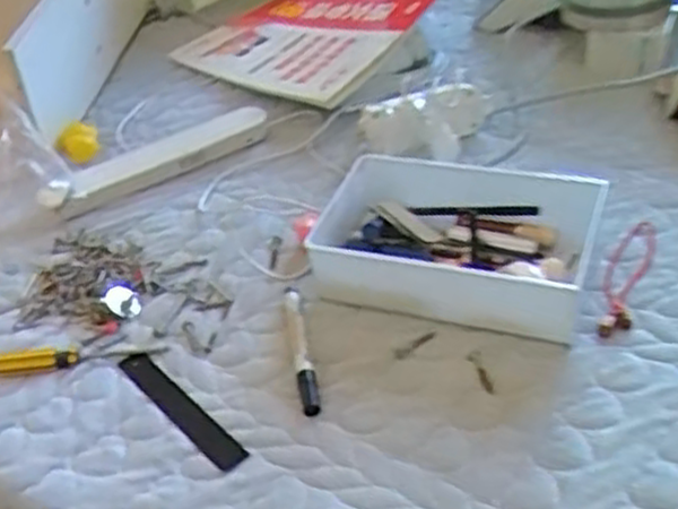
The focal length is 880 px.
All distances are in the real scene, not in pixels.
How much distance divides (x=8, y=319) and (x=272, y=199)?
26.5cm

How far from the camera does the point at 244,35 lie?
1109 millimetres

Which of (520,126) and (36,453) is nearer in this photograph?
(36,453)

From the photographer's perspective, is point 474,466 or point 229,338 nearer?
point 474,466

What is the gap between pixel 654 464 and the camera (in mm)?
582

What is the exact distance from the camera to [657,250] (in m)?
0.753

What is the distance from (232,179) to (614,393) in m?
0.426

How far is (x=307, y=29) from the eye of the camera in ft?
3.542

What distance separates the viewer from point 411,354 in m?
0.677

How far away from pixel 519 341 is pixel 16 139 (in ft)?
1.624

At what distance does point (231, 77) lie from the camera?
1.047 meters

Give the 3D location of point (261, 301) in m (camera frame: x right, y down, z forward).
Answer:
(-0.066, 0.040, 0.746)

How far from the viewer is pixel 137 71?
40.84 inches

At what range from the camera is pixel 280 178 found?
889 millimetres

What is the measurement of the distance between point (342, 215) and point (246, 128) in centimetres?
22.3

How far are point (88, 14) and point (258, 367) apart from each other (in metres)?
0.538

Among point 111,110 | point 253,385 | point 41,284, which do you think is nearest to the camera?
point 253,385

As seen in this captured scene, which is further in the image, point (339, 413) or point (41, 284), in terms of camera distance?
point (41, 284)

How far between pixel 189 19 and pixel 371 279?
0.630m

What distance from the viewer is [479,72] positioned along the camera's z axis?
97.7 centimetres

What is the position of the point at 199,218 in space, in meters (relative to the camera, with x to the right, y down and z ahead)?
(-0.136, -0.035, 0.859)

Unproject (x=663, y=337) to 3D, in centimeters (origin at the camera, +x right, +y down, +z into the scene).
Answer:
(25.0, 6.4, 68.4)

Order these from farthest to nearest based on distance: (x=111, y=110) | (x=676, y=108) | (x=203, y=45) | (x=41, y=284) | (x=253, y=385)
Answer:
(x=203, y=45) → (x=111, y=110) → (x=676, y=108) → (x=41, y=284) → (x=253, y=385)
